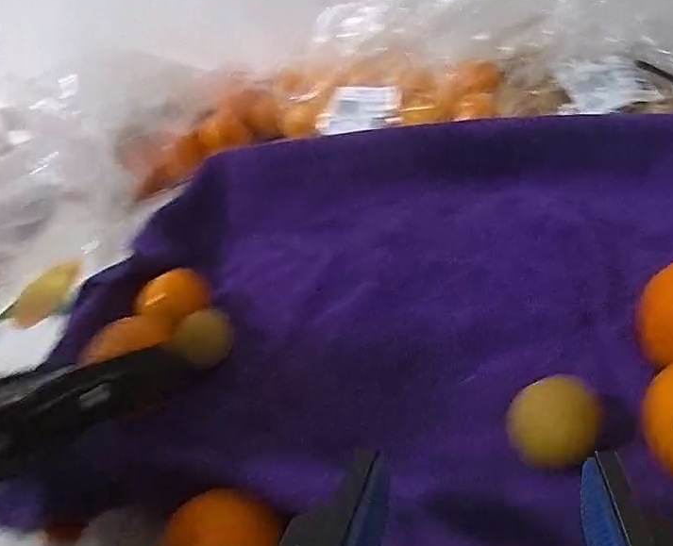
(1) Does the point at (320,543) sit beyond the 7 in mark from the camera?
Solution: no
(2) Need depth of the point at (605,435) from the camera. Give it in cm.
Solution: 16.0 cm
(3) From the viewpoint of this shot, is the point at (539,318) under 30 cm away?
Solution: yes
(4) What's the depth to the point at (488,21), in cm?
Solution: 36.1 cm
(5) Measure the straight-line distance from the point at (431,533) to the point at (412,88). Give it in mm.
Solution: 288 mm
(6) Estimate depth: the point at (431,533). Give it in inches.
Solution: 5.4 in
